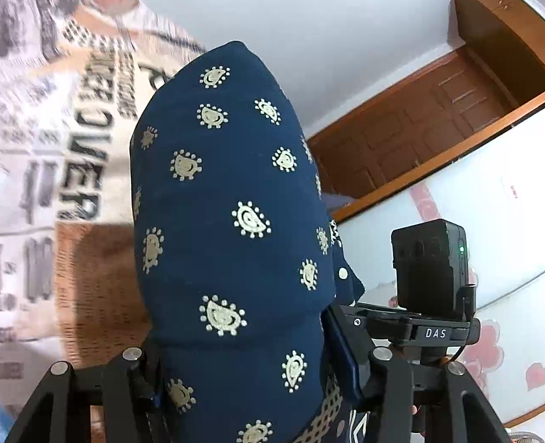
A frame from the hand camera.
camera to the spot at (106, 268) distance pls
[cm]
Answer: It's about 21.4 cm away.
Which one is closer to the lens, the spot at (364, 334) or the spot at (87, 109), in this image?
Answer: The spot at (364, 334).
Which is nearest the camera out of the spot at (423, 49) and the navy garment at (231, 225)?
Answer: I'd say the navy garment at (231, 225).
